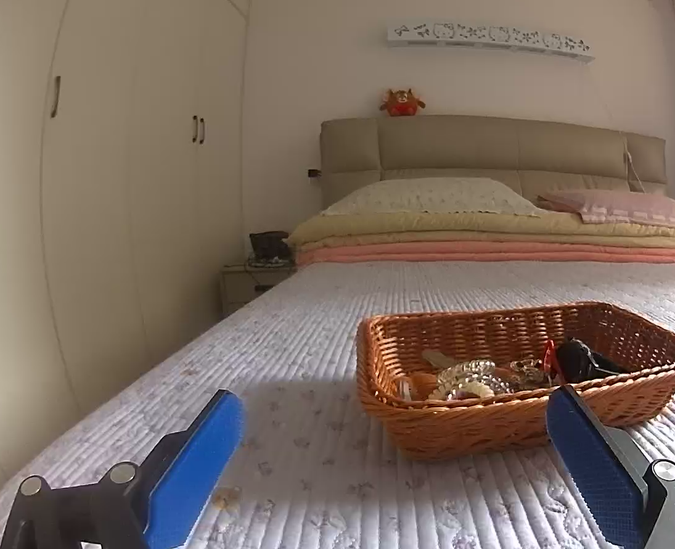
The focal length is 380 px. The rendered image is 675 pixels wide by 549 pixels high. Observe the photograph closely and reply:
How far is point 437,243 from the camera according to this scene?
3.817ft

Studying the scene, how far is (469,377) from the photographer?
271mm

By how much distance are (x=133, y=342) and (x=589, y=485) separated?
139.6 centimetres

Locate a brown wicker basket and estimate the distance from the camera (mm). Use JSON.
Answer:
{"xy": [446, 428], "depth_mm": 207}

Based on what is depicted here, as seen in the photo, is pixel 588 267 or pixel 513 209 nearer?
pixel 588 267

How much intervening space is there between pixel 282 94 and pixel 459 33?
101.4cm

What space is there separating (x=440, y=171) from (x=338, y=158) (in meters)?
0.493

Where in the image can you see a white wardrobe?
(58, 156)

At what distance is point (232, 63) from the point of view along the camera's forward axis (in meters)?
1.809

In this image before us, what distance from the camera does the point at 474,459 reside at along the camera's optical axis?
0.756 ft

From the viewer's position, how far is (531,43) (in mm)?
1556

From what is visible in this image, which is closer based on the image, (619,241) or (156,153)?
(619,241)

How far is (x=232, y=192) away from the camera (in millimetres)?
1959

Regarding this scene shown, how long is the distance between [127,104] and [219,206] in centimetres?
79.4

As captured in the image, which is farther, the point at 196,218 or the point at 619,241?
the point at 196,218

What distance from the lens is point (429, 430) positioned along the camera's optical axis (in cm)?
21.0

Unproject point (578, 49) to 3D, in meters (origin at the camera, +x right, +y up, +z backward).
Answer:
(1.254, 1.267, -1.497)

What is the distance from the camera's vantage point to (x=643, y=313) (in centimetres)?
48.5

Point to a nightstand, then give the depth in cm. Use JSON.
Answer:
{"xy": [252, 283], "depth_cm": 175.3}

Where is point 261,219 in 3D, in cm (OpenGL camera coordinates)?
(-43.0, 30.2, -208.0)
